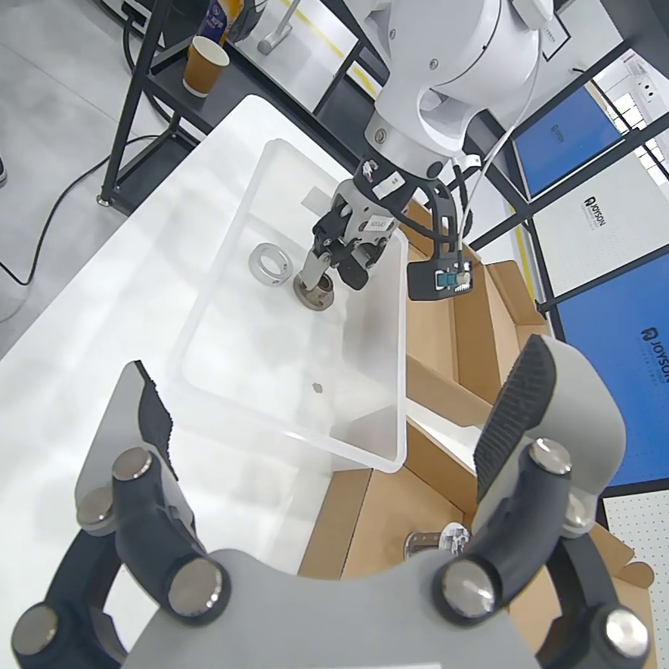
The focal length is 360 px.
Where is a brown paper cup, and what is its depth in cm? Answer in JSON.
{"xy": [205, 57], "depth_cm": 69.8}
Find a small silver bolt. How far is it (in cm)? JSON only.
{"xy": [468, 590], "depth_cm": 5.5}
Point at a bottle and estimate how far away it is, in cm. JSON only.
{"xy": [226, 2], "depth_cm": 70.0}
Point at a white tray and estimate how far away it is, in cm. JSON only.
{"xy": [270, 376], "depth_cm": 34.9}
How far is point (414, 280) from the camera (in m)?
0.320
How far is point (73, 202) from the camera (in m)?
1.025
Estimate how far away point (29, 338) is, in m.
0.242
